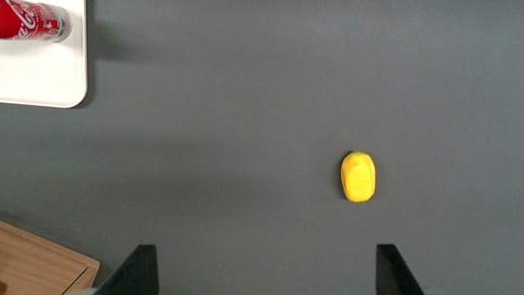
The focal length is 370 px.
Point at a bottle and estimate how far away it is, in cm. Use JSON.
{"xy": [4, 17], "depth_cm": 42.0}
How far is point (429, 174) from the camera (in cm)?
60.3
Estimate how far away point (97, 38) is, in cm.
54.9
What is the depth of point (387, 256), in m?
0.125
